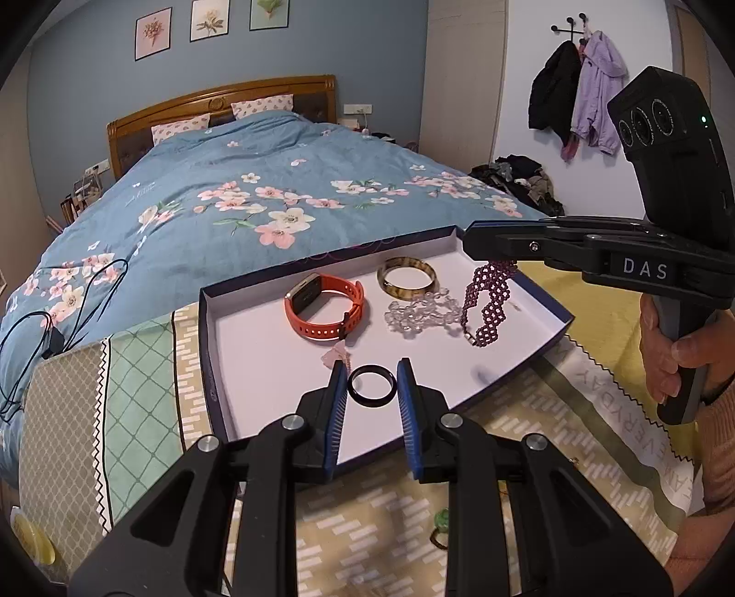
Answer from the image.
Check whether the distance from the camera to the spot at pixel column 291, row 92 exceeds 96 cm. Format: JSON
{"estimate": true}
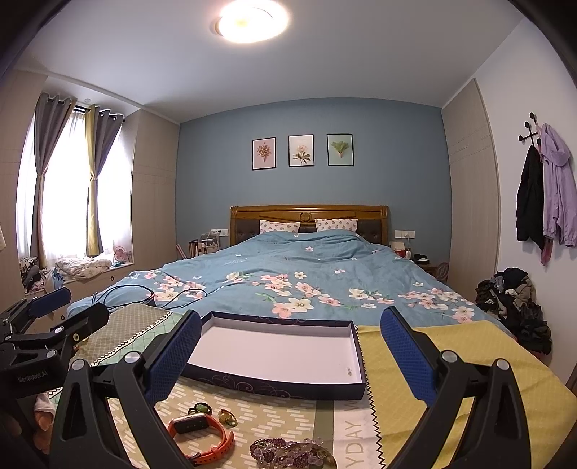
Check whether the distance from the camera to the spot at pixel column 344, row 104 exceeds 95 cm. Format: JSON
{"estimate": true}
